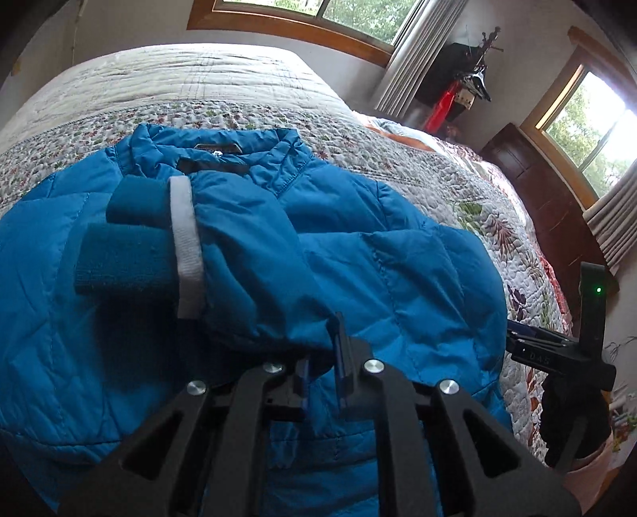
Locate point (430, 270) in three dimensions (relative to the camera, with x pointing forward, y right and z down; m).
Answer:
(0.177, 0.086, 0.007)

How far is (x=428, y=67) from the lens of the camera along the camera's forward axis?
4.284ft

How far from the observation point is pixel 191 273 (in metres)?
0.081

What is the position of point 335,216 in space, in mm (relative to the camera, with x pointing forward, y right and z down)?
(201, 14, -37)

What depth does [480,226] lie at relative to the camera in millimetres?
400

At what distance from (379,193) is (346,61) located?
1748 millimetres

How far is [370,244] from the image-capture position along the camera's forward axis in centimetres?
18.8

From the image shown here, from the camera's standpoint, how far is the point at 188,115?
23.8 centimetres

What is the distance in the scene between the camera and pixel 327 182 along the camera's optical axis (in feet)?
0.707

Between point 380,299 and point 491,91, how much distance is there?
8.592ft

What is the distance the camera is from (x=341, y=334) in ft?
0.308

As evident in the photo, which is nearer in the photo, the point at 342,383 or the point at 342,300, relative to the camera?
the point at 342,383

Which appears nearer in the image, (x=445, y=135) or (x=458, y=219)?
(x=458, y=219)

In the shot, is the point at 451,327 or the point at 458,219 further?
the point at 458,219

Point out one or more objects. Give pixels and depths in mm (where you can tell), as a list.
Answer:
- dark wooden headboard (534, 183)
- rack (466, 87): 1384 mm
- blue quilted jacket (358, 254): 178 mm

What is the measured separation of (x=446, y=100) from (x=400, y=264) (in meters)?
2.100

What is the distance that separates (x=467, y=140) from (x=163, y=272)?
270.3cm

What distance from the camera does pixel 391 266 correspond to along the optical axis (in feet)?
0.595
